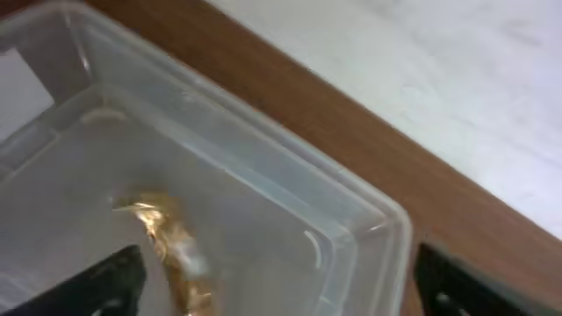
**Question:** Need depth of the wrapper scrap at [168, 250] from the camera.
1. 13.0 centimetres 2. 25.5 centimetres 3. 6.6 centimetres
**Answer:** 2

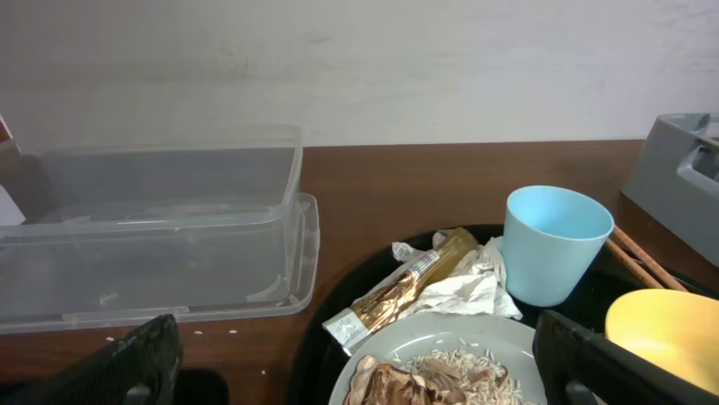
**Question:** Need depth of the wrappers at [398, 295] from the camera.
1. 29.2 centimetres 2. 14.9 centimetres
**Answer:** 1

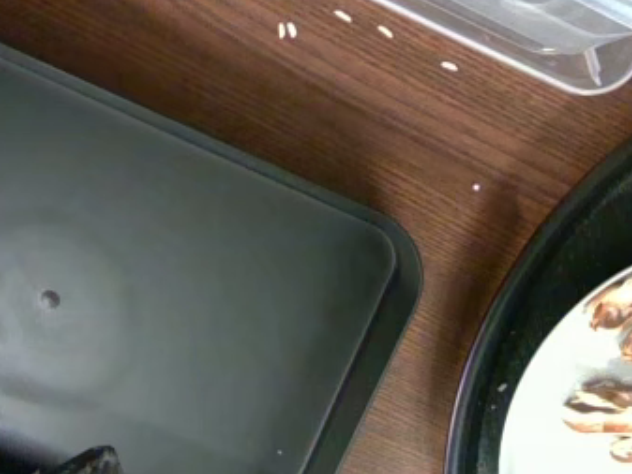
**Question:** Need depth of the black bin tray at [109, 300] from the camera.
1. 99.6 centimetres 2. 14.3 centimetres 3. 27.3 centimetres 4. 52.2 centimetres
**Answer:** 3

